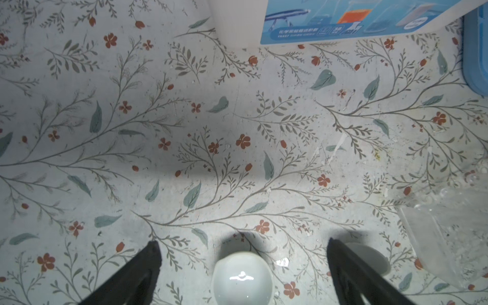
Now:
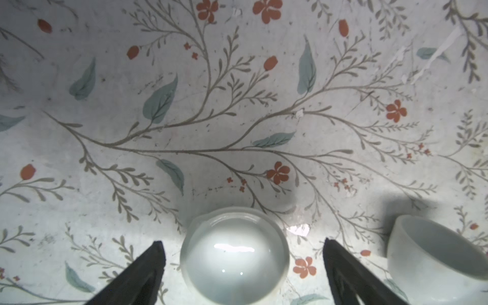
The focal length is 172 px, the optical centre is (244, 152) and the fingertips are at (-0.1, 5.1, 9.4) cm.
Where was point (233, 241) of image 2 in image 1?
[241, 274]
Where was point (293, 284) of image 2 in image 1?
[286, 303]
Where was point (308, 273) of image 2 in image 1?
[294, 294]
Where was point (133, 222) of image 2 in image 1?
[179, 271]
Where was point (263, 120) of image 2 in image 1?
[249, 197]
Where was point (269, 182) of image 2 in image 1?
[258, 233]
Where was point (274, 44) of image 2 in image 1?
[249, 157]
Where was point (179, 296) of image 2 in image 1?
out of view
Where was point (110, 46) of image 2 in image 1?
[166, 172]
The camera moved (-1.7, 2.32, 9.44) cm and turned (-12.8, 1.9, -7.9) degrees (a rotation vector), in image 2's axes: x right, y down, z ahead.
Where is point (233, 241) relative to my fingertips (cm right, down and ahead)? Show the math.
Same point in image 1: (241, 274)
Lens distortion: small, but non-square pixels can throw off triangulation
Estimated depth ≈ 11.0 cm
Right of the camera ≈ -0.7 cm
Down from the camera ≈ 5.3 cm
From the fingertips = (right, down, depth) - fingertips = (-0.7, 5.3, 11.0) - (-0.1, 5.1, 9.4) = (-0.6, 0.2, 1.6) cm
Would the fingertips close on that exact spot? maybe
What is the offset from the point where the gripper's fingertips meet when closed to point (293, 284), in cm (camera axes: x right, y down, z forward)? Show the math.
Same point in image 1: (286, 303)
Lens distortion: small, but non-square pixels can throw off triangulation
Estimated depth ≈ 13.4 cm
Right of the camera ≈ 3.9 cm
Down from the camera ≈ 9.6 cm
From the fingertips = (right, down, depth) - fingertips = (3.9, 9.6, 13.4) - (-0.1, 5.1, 9.4) = (4.0, 4.5, 4.0) cm
Would the fingertips close on that exact spot? no
